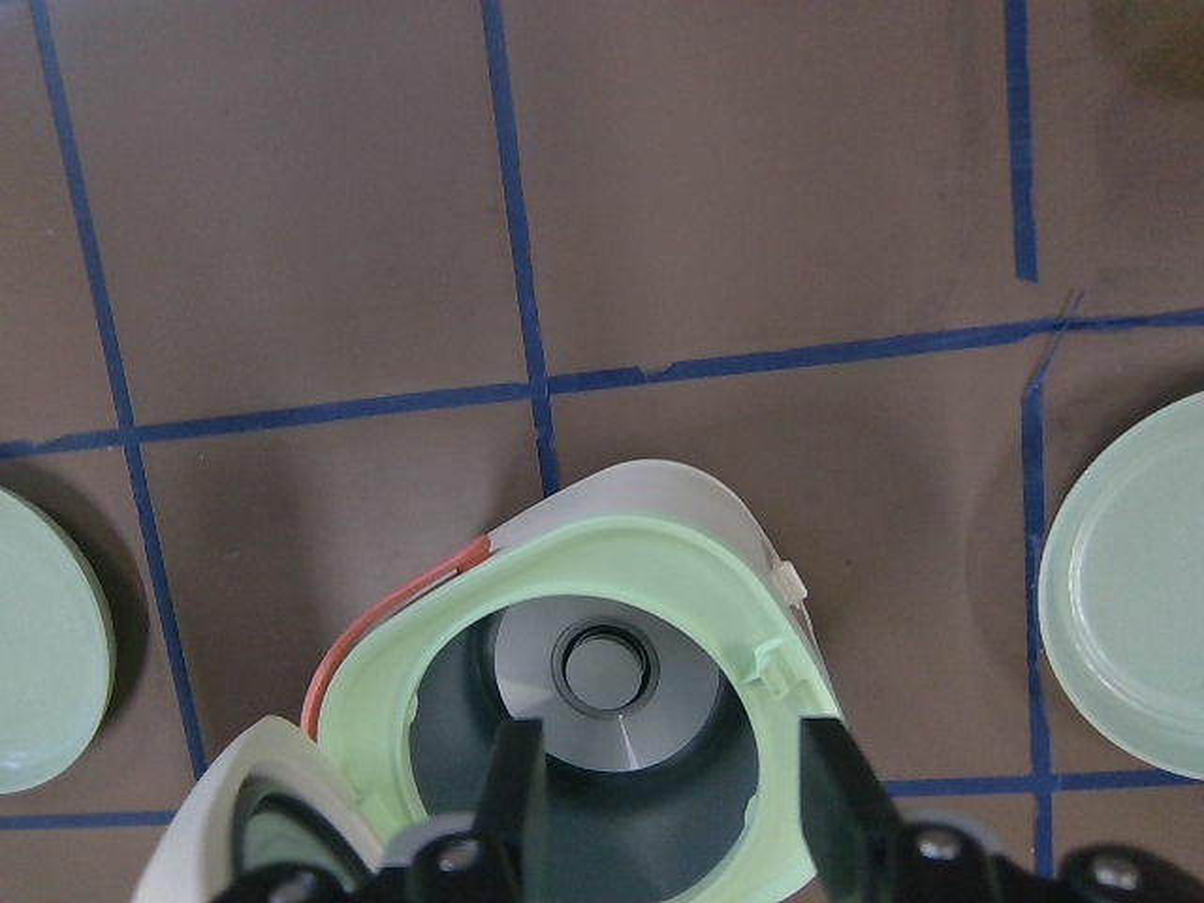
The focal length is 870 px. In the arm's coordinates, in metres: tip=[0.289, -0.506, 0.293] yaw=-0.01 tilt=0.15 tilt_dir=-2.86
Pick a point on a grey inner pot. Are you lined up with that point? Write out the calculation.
Grey inner pot: pixel (602, 668)
Where the gripper would land: (700, 573)
Gap right in the image ≈ -0.053 m
Gap up in the image ≈ -0.083 m
Image right, in the arm's axes = (cos(yaw), sin(yaw)) = (cos(-0.01), sin(-0.01)) = (1.000, -0.010)
Image up, in the arm's axes = (-sin(yaw), cos(yaw)) = (0.010, 1.000)
Move = gap right × image right + gap up × image up = -0.053 × (1.000, -0.010) + (-0.083) × (0.010, 1.000) = (-0.054, -0.082) m
Target = tip + move = (0.289, -0.506) + (-0.054, -0.082) = (0.235, -0.588) m
Distance to move = √((-0.054)² + (-0.082)²) = 0.098 m
Lined up (within 0.02 m)? 0.098 ≥ 0.02, so no
